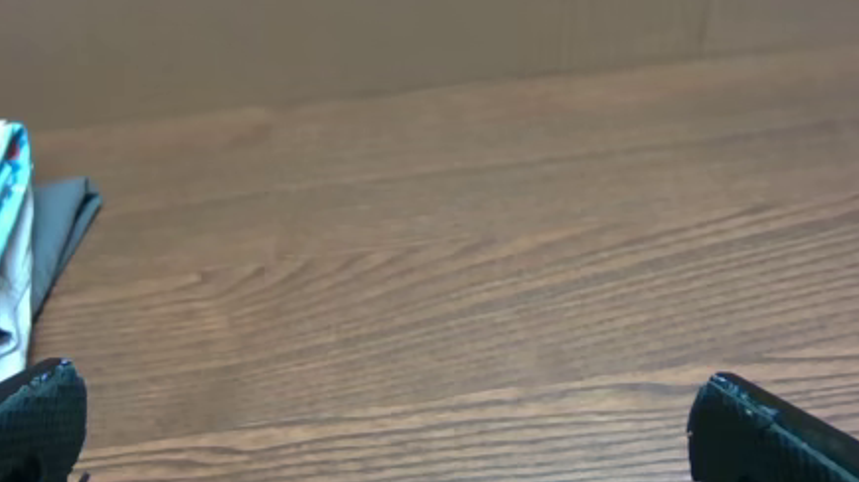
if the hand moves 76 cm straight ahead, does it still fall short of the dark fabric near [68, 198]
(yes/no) No.
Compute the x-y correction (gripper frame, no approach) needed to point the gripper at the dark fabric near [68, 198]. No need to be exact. It's 22 cm to the left and 14 cm down.
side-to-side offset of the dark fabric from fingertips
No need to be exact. Best guess: 22 cm to the left.
